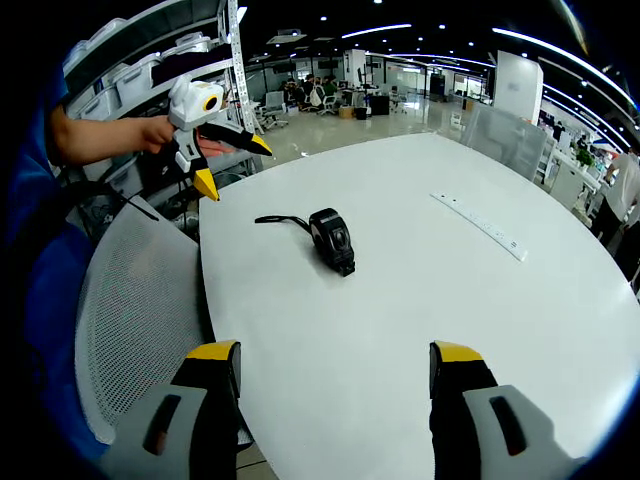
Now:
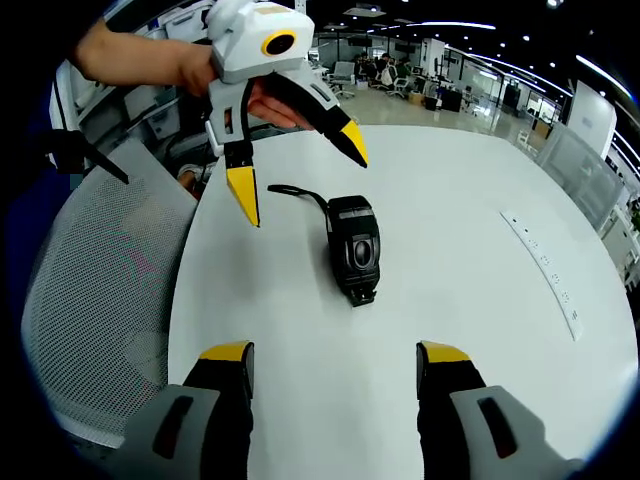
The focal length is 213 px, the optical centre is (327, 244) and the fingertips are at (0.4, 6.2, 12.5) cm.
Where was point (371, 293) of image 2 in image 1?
[352, 264]
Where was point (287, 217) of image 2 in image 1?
[278, 238]
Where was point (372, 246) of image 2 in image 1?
[345, 234]
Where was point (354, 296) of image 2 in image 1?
[342, 270]
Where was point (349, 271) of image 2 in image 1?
[335, 254]
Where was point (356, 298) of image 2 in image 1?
[343, 270]
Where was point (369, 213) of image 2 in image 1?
[337, 216]
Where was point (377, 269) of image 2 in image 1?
[351, 249]
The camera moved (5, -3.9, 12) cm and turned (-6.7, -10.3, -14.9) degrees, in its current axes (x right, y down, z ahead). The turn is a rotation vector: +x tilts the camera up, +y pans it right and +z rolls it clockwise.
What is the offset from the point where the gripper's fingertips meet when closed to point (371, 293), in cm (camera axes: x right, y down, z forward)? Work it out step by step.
In image 1: (352, 264)
Lens distortion: small
Corrected for the turn = (352, 264) rotated by (6.7, 10.3, 14.9) degrees = (388, 251)
Parallax in y = 251 − 293 = -42 px
Pixels from centre = 251 − 244 = 7 px
Depth = (focal length × move down − pixels from centre × move ahead) ÷ parallax = (213 × (-3.9) − 7 × 12) ÷ (-42) = (-830.7 − 84) ÷ (-42) = -914.7 ÷ (-42) = 21.8 cm
Right of the camera ≈ 4.6 cm
Down from the camera ≈ 5.2 cm
From the fingertips = (right, down, depth) − fingertips = (4.6, 5.2, 21.8) − (0.4, 6.2, 12.5) = (4.2, -1.0, 9.3) cm
Between the fingers? no
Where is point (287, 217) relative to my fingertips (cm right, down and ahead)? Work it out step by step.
In image 1: (278, 238)
Lens distortion: small
Corrected for the turn = (278, 238) rotated by (6.7, 10.3, 14.9) degrees = (323, 206)
Parallax in x = 323 − 287 = 36 px
Pixels from centre = 323 − 327 = -4 px
Depth = (focal length × move right − pixels from centre × move ahead) ÷ parallax = (213 × 5 − (-4) × 12) ÷ 36 = (1065 − (-48)) ÷ 36 = 1113 ÷ 36 = 30.9 cm
Right of the camera ≈ -5.9 cm
Down from the camera ≈ -4.0 cm
From the fingertips = (right, down, depth) − fingertips = (-5.9, -4.0, 30.9) − (0.4, 6.2, 12.5) = (-6.3, -10.2, 18.4) cm
Between the fingers? no
